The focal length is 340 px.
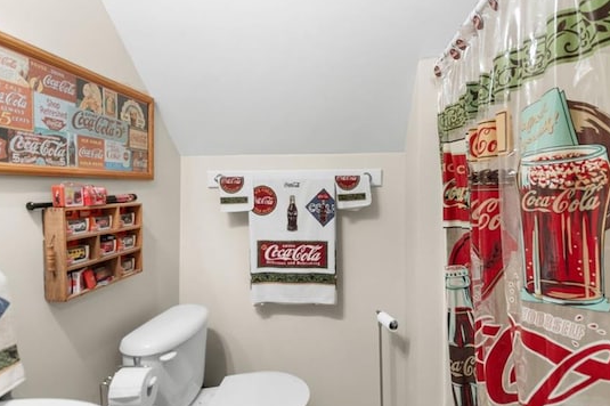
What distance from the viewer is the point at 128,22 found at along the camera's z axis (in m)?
1.46

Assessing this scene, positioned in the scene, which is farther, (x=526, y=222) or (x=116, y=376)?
(x=116, y=376)

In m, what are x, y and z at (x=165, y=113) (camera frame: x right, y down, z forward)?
(-0.70, -0.45, 1.78)

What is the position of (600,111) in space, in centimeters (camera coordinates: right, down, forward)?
(50, -15, 57)

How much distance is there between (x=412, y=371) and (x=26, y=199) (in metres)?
1.68

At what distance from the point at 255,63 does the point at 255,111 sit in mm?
244

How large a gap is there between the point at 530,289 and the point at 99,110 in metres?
1.53

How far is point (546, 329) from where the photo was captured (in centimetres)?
63

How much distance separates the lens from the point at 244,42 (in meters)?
1.49

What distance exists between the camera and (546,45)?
648 millimetres

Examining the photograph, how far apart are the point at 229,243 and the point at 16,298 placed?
3.34 feet

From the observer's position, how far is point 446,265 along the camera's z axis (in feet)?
3.92

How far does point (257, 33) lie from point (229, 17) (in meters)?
0.12

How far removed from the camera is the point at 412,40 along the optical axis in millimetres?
1414

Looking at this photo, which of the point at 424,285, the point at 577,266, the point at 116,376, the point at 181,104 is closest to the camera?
the point at 577,266

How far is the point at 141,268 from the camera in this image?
1.52m

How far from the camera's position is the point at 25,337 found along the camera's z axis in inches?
41.9

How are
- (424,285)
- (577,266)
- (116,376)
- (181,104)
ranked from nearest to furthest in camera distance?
(577,266)
(116,376)
(424,285)
(181,104)

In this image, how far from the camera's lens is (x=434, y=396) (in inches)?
53.5

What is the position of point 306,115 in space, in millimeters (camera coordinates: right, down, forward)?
(8, -433, 1738)

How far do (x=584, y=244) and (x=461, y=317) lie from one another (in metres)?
0.64

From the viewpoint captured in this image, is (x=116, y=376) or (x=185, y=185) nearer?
(x=116, y=376)

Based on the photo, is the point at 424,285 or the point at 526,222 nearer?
the point at 526,222
